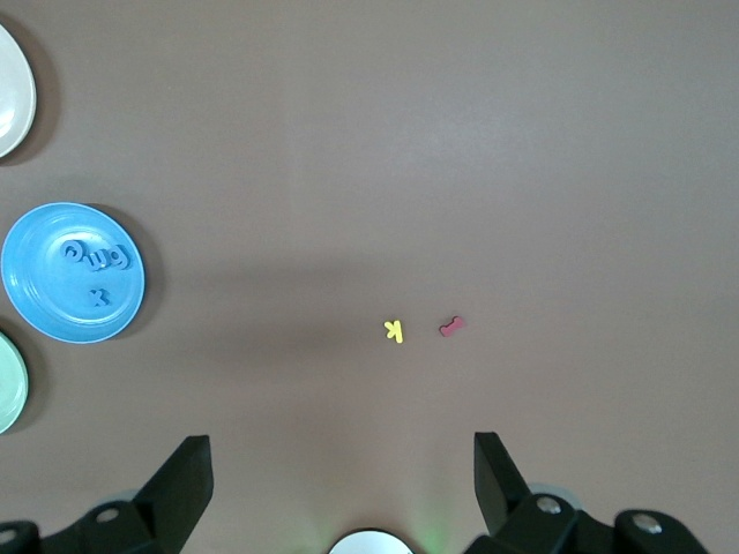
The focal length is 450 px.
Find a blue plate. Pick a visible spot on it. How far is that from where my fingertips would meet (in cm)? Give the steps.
Where the fingertips would meet: at (342, 441), depth ≈ 16.4 cm
Blue plate: at (73, 268), depth ≈ 62.6 cm
Ahead = object depth − fingertip depth = 62.6 − 16.4 = 46.2 cm
Right of the fingertips ≈ -41.2 cm
Down from the fingertips ≈ -7.5 cm
Total distance = √(ahead² + right² + down²) = √(46.2² + (-41.2)² + (-7.5)²) = 62.4 cm
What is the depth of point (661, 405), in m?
0.655
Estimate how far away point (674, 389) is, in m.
0.650
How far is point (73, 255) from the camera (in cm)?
62.2
